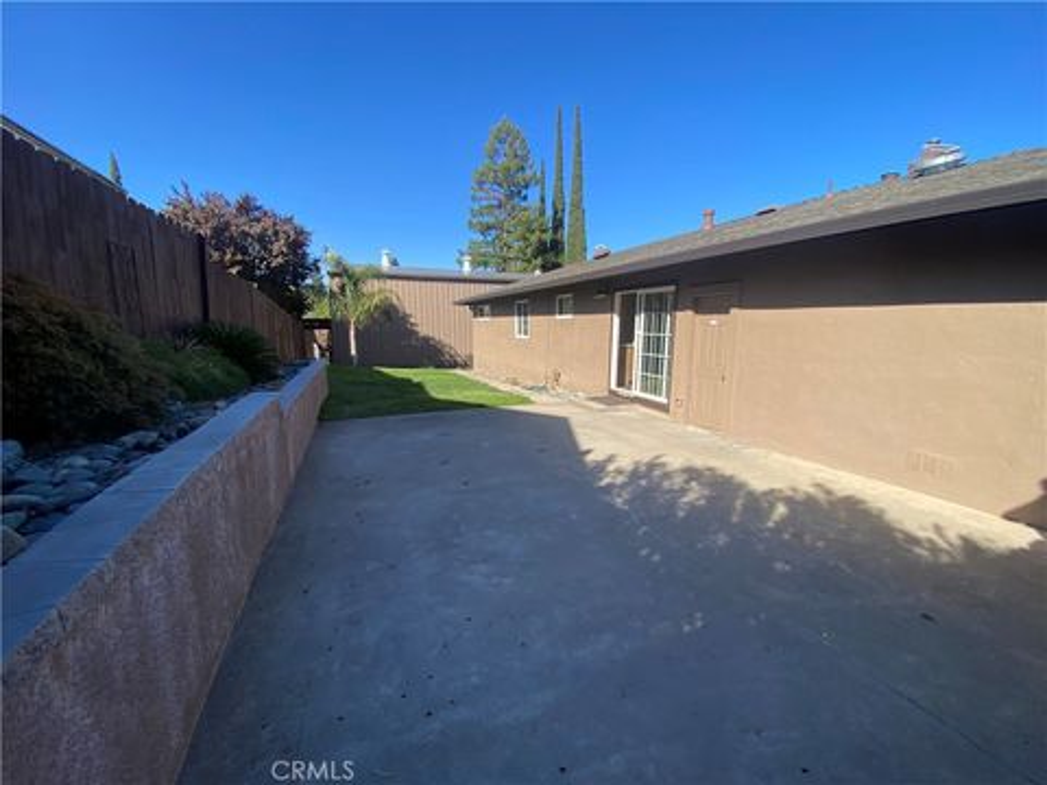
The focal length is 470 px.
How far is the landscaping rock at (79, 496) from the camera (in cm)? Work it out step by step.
Endpoints: (53, 505), (98, 484)
Actual size: about 19.2 cm
Size in pixels = sqrt((98 - 53)^2 + (505 - 484)^2) = 50 px
Distance from the camera = focal length * actual size / size in pixels = 470 * 19.2 / 50 = 180.5 cm
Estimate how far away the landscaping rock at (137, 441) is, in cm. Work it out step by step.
Endpoints: (117, 442), (158, 438)
Actual size: about 22.6 cm
Size in pixels = sqrt((158 - 117)^2 + (442 - 438)^2) = 41 px
Distance from the camera = focal length * actual size / size in pixels = 470 * 22.6 / 41 = 259.1 cm
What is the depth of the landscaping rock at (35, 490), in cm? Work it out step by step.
Endpoints: (16, 489), (53, 489)
Actual size: about 14.3 cm
Size in pixels = 53 - 16 = 37 px
Distance from the camera = focal length * actual size / size in pixels = 470 * 14.3 / 37 = 181.6 cm
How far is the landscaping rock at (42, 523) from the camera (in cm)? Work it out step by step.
Endpoints: (20, 532), (64, 513)
Actual size: about 16.0 cm
Size in pixels = sqrt((64 - 20)^2 + (532 - 513)^2) = 48 px
Distance from the camera = focal length * actual size / size in pixels = 470 * 16.0 / 48 = 156.7 cm
